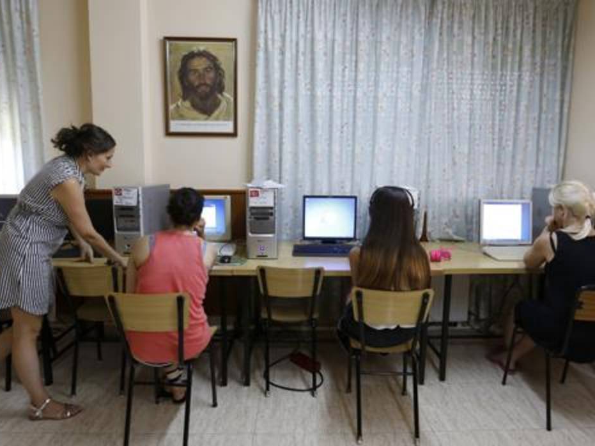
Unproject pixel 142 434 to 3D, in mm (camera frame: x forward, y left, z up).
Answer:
(2142, 766, -1044)

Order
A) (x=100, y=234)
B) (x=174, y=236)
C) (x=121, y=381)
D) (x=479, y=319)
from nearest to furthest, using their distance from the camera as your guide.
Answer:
(x=174, y=236), (x=121, y=381), (x=100, y=234), (x=479, y=319)

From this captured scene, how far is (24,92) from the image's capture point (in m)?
3.14

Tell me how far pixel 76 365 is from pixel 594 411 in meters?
2.88

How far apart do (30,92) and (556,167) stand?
4.00 m

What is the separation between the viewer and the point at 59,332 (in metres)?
3.30

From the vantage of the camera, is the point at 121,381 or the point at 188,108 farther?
the point at 188,108

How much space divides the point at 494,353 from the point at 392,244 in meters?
1.56

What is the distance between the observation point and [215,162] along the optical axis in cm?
331

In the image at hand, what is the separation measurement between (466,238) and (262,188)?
1.76m

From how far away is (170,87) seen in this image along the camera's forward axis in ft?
10.4

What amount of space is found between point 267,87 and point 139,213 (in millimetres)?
1304

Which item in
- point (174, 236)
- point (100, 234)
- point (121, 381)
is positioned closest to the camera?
point (174, 236)

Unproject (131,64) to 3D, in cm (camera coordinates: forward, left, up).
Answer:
(304, 116, 111)

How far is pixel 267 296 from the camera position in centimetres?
246

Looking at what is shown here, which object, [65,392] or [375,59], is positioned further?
[375,59]

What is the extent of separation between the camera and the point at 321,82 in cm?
322

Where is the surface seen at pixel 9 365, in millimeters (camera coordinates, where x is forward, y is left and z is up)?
(2513, 1693, -839)

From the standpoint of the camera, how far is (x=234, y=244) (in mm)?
3100

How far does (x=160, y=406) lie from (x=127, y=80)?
7.09ft

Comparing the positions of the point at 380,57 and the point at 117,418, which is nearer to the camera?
the point at 117,418

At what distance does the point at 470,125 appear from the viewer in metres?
3.38

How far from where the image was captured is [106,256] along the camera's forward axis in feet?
7.41
